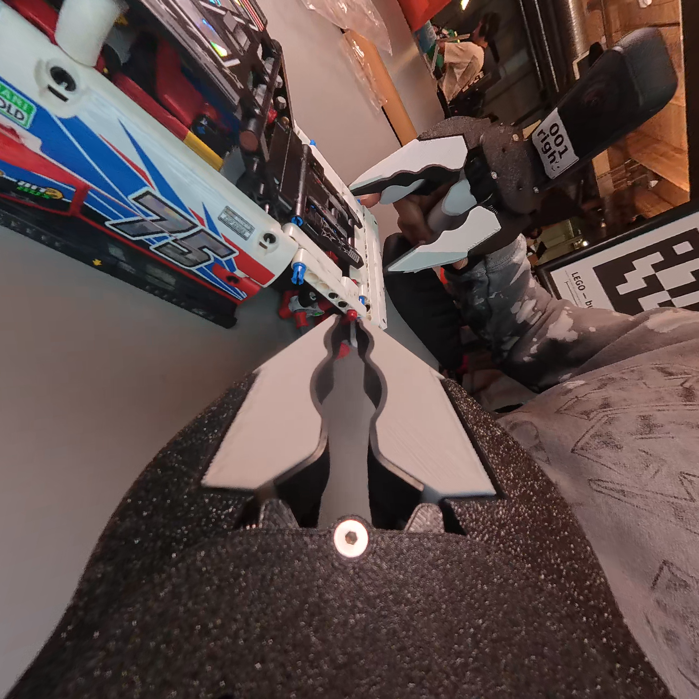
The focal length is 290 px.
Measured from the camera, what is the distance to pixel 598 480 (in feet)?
0.70

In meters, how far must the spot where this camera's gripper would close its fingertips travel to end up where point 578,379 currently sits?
0.29

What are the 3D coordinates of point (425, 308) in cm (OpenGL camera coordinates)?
(8.6, 4.6, -32.9)

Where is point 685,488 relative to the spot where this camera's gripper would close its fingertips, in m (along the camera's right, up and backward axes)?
(0.214, -0.103, -0.034)

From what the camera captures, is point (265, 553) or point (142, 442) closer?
point (265, 553)

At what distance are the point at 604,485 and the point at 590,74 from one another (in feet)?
0.87

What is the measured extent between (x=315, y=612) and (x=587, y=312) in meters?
0.46

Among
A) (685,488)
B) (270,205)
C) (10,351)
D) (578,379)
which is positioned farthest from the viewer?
(578,379)

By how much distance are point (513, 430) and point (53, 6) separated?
13.84 inches

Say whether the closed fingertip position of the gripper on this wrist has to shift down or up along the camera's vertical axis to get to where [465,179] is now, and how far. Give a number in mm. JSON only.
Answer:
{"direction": "up", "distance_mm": 122}

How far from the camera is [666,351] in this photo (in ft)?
0.90

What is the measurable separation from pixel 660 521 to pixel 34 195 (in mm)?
341

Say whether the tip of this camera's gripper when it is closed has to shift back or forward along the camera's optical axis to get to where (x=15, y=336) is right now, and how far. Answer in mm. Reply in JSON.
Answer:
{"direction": "back", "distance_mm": 67}

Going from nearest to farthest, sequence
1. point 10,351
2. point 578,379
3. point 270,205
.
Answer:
point 10,351, point 270,205, point 578,379

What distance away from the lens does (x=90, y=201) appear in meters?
0.10

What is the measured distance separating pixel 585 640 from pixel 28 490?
0.12 meters

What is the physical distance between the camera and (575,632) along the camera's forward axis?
0.04 m

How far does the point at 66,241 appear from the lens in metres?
0.10

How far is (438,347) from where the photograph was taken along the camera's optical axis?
1.142 ft

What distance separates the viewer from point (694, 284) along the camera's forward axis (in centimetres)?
50.7

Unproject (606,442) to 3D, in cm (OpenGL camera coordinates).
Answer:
(20.0, -7.2, -22.8)

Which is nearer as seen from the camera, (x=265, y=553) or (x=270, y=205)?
(x=265, y=553)

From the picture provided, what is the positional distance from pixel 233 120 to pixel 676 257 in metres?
0.77

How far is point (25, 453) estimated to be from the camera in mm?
80

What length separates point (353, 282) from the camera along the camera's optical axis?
0.525ft

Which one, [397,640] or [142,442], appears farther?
[142,442]

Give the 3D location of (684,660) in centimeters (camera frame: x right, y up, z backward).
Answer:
(16.8, -15.6, -14.7)
